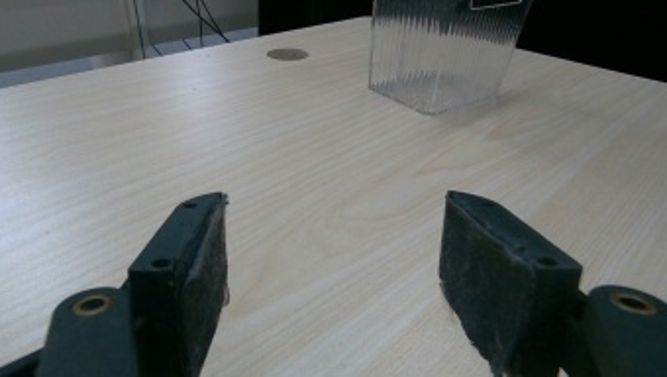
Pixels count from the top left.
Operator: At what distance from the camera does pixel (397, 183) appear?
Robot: 272 mm
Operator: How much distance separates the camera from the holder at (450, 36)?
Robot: 322 mm
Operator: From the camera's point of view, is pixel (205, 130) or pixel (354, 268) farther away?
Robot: Pixel (205, 130)
